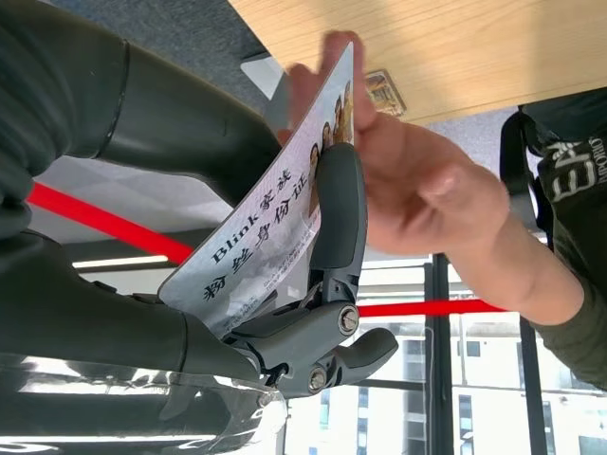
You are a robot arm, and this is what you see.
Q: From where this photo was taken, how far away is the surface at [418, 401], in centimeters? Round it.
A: Around 312 cm.
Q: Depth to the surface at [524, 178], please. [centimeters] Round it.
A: Around 88 cm.
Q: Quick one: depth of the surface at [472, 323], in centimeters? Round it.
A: Around 315 cm.
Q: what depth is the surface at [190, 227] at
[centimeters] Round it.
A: Around 341 cm.
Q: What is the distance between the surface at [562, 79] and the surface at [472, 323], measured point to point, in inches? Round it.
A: Around 119 in.
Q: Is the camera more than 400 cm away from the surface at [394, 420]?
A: Nope.
